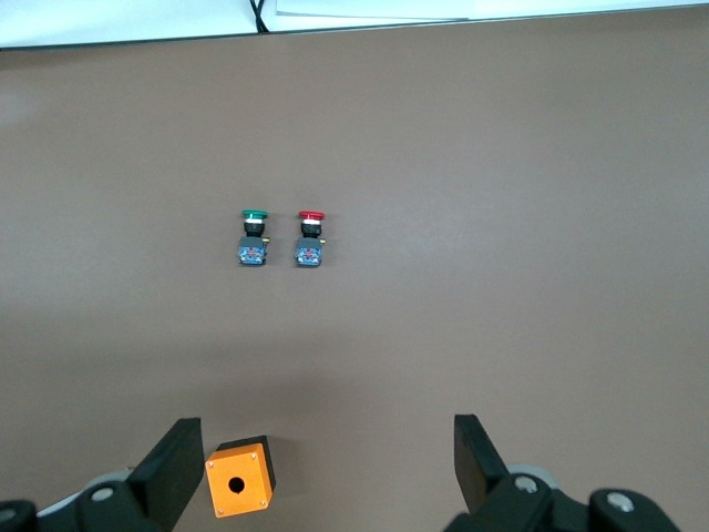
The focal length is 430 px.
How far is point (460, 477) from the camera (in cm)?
14.3
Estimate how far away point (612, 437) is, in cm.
63.4
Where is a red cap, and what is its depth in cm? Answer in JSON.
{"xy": [308, 215], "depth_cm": 61.2}
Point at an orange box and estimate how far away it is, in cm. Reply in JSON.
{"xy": [239, 468], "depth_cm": 57.4}
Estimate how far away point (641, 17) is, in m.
0.634
